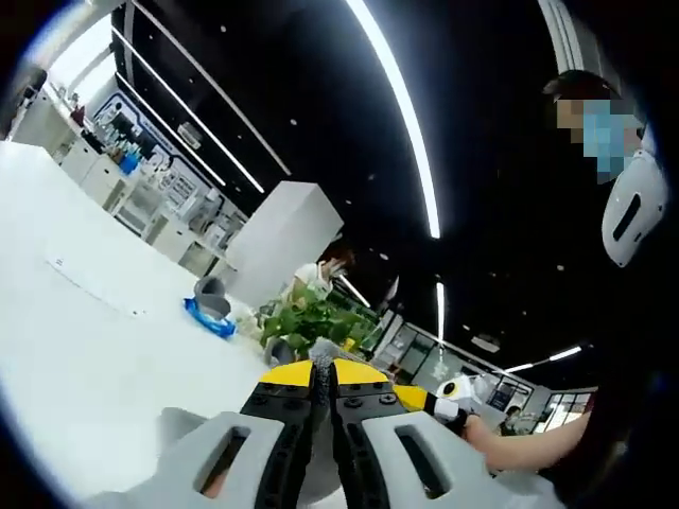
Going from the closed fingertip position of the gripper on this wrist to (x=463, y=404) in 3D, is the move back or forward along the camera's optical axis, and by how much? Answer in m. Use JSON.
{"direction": "forward", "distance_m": 0.091}

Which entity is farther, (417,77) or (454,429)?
(417,77)

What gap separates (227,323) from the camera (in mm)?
616

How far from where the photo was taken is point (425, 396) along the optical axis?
0.202 m

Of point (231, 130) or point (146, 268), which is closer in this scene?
point (146, 268)

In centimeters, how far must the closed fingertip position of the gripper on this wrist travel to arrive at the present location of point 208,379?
35.5

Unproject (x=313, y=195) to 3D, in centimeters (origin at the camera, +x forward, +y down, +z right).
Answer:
(368.9, -105.4, -29.4)

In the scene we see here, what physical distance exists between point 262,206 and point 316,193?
1156 millimetres

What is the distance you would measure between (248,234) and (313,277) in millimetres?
2440

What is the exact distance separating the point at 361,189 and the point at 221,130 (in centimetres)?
336.5

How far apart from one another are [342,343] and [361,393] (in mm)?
664

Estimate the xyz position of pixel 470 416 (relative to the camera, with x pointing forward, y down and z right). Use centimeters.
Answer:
(19.4, 20.5, 18.1)

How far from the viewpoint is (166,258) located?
78.5cm

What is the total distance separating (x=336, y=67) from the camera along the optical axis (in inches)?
65.44

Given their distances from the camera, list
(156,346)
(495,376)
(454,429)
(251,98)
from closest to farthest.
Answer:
(454,429) → (156,346) → (251,98) → (495,376)

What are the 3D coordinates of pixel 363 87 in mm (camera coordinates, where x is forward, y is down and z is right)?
(1762, -1713, 326)

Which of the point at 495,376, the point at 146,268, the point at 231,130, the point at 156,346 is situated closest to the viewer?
the point at 156,346

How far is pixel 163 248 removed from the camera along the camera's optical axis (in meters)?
2.058

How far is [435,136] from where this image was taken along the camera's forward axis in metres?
1.711

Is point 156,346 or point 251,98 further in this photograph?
point 251,98

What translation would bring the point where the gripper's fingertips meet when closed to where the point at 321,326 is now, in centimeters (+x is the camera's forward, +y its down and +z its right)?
(54.0, 15.7, -2.5)

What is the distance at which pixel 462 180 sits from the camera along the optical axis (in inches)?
76.76

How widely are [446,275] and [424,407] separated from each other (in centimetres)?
396.5

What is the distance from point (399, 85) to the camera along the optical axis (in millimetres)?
1238

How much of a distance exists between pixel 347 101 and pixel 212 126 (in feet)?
11.657

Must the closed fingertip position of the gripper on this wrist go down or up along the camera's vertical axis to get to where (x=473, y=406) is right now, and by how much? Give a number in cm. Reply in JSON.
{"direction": "down", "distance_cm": 15.0}

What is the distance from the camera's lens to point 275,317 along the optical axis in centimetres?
71.0
